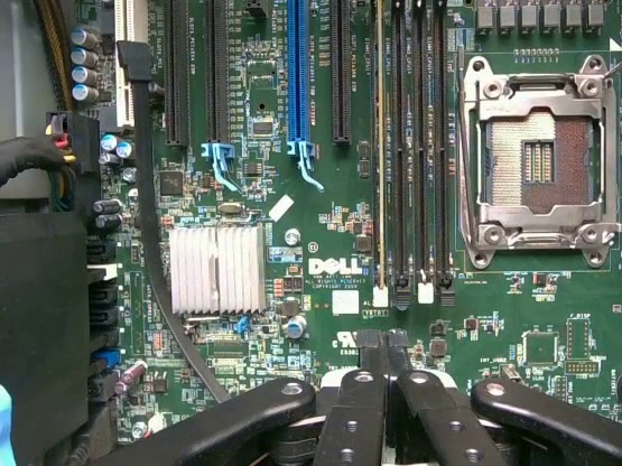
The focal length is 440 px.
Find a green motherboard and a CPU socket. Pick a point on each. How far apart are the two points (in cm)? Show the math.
Green motherboard: pixel (554, 320), depth ≈ 21.7 cm
CPU socket: pixel (539, 140), depth ≈ 21.1 cm
Difference across the image ≈ 8.9 cm
Depth difference = 21.7 - 21.1 = 0.6 cm
Total distance = sqrt(difference across the image^2 + depth difference^2) = sqrt(8.9^2 + 0.6^2) = 8.9 cm
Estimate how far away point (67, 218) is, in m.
0.191
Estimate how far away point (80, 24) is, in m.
0.222
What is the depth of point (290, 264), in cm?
22.1
